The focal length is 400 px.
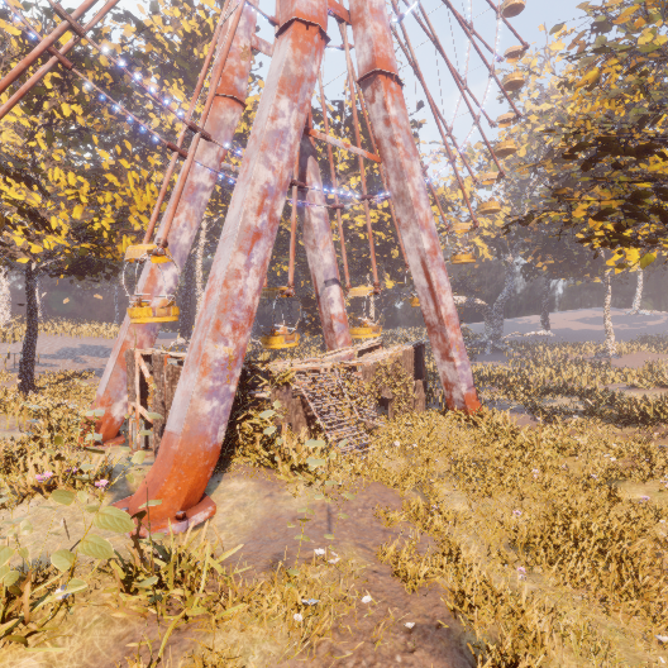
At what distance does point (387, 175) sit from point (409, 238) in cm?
294

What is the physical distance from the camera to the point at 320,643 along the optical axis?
5.91 metres

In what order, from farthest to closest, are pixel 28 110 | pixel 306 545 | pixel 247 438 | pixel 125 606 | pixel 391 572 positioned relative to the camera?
1. pixel 28 110
2. pixel 247 438
3. pixel 306 545
4. pixel 391 572
5. pixel 125 606

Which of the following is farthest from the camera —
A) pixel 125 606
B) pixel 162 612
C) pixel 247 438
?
pixel 247 438

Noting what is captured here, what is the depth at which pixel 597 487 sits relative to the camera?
12.0 metres

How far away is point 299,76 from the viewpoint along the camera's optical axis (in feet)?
45.2

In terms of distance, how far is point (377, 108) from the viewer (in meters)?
17.6

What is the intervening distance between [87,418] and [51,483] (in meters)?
6.35

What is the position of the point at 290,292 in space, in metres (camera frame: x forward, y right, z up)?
(16.91, -1.85, 1.69)

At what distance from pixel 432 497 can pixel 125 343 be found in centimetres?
1332

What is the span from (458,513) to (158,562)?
8094 mm

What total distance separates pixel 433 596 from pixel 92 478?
365 inches

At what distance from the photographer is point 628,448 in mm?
15451

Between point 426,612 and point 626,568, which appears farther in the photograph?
point 626,568

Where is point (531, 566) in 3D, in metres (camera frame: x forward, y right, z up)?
(8.69, 4.22, -4.99)

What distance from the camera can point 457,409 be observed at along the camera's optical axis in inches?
804

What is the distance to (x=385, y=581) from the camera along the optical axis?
25.0ft

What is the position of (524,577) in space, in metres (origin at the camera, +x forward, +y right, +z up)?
(8.31, 3.89, -5.01)

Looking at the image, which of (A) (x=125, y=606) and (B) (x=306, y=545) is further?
(B) (x=306, y=545)

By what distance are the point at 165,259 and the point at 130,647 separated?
39.6 ft

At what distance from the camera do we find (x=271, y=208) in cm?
1258

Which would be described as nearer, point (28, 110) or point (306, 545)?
point (306, 545)

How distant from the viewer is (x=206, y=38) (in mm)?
43196
